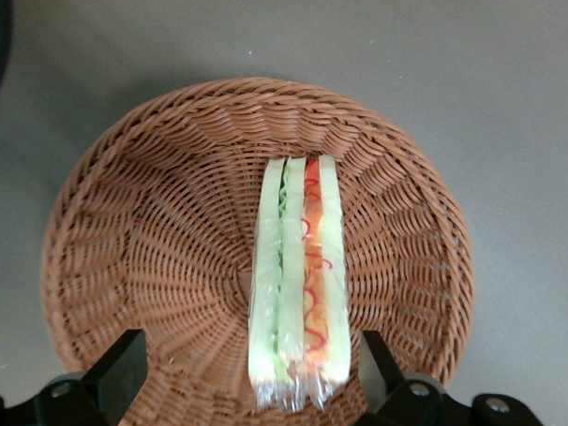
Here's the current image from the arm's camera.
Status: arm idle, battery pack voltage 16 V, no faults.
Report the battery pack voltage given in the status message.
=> The battery pack voltage is 16 V.
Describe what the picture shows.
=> A wrapped sandwich sits in a round brown woven container on a grey surface, with two black gripper fingers at the bottom of the view.
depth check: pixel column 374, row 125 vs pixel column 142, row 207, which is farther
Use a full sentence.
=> Comparing pixel column 374, row 125 with pixel column 142, row 207, the object at greater depth is pixel column 142, row 207.
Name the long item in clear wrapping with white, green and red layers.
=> It looks like a wrapped sandwich.
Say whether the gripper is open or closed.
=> The gripper is open.
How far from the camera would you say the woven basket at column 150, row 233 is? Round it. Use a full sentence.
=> The woven basket at column 150, row 233 has a depth from the camera of 28 cm.
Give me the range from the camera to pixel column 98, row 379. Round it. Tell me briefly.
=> The depth at pixel column 98, row 379 is 11 cm.
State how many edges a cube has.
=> A cube has 12 edges.
